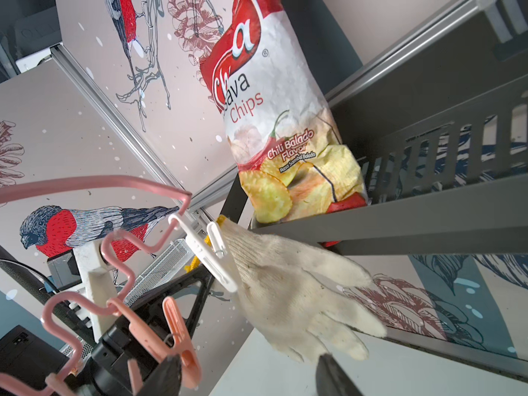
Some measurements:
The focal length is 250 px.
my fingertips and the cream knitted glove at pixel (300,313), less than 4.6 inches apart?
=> No.
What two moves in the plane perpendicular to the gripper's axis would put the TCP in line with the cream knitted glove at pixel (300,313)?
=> Right 2.0 inches / down 3.8 inches.
